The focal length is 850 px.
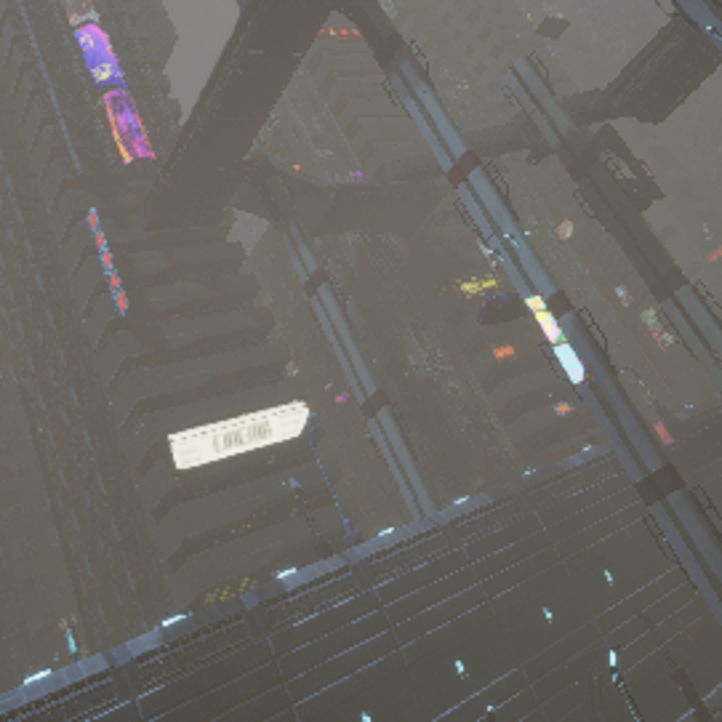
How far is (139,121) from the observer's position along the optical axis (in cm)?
6422

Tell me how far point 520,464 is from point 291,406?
20.4 metres

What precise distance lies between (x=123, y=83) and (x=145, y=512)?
32.5 meters

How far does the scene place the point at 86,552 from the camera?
2389 inches

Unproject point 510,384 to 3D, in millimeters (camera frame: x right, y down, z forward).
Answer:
(11985, 1278, 69838)

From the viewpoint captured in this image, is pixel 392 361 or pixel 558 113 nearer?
pixel 558 113

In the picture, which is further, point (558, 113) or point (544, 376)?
point (544, 376)

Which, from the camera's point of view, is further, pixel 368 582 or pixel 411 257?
pixel 411 257

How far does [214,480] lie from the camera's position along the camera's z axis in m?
57.0

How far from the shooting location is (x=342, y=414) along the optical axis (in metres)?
77.7

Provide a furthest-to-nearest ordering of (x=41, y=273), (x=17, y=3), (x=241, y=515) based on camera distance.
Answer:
(x=17, y=3)
(x=41, y=273)
(x=241, y=515)

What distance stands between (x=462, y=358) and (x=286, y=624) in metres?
35.7

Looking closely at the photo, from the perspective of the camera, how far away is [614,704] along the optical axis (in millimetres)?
47848

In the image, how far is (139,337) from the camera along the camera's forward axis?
190 ft

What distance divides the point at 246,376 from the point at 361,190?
1675 cm

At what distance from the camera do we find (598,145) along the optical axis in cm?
5683

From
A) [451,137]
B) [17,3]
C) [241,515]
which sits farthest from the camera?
[17,3]

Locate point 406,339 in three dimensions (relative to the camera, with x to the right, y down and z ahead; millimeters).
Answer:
(3667, -2273, 69133)

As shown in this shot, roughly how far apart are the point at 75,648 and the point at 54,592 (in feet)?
93.9

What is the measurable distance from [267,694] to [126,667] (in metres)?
5.95

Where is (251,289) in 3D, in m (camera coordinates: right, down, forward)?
(-8.15, -5.88, 64.51)

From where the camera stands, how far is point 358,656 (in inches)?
1657

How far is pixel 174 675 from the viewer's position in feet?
128
